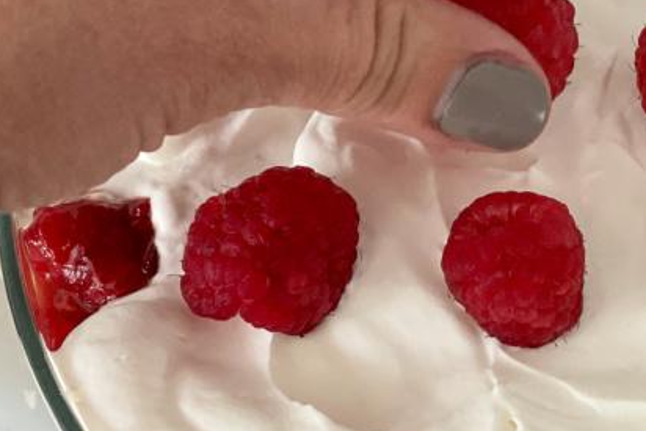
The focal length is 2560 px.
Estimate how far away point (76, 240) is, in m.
0.350
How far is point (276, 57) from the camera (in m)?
0.307
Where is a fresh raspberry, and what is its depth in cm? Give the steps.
Pixel: (273, 249)
Edges: (184, 300), (358, 207)
Span in the image = sqrt((358 - 184)^2 + (300 - 207)^2) = 197 px
Real span: about 2.6 cm
Depth = focal length * real span / span in the image = 2560 * 2.6 / 197 = 33.8 cm
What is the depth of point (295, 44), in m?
0.307
